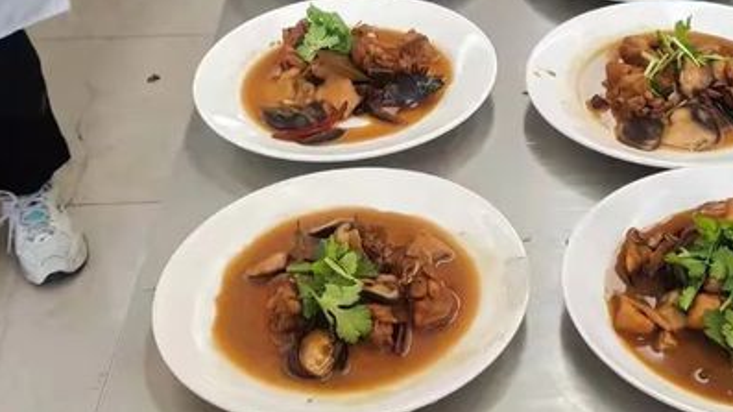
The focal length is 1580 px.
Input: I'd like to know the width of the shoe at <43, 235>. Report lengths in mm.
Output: Roughly 94 mm.
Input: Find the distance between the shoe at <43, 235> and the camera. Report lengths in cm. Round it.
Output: Roughly 217 cm.
